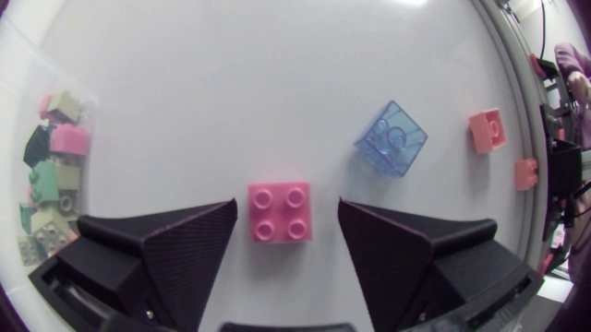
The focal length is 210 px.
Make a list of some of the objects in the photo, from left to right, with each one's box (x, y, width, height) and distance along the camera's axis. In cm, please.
1. pink toy brick: [248, 182, 64, 61]; 10.1 cm
2. transparent blue toy brick: [355, 101, 73, 76]; 10.4 cm

